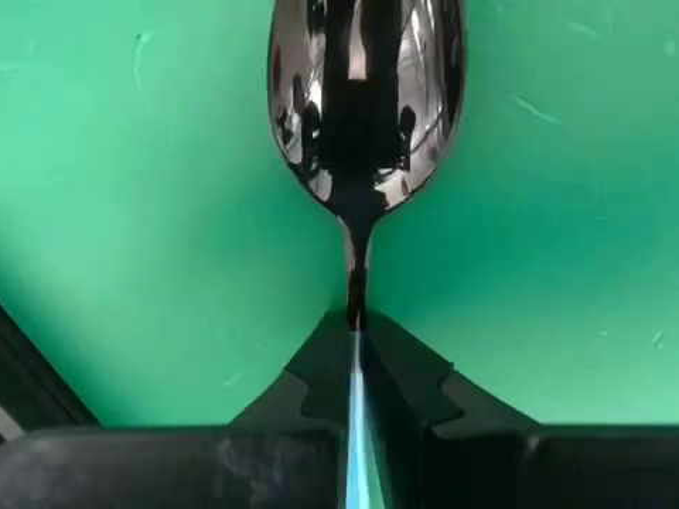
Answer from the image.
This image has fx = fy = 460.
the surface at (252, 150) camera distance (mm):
92
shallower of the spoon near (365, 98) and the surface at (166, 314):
spoon near (365, 98)
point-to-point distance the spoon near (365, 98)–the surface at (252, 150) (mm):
26
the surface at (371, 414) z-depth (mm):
91
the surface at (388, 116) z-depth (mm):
79
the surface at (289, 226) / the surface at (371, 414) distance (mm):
42
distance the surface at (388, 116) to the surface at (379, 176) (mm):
10
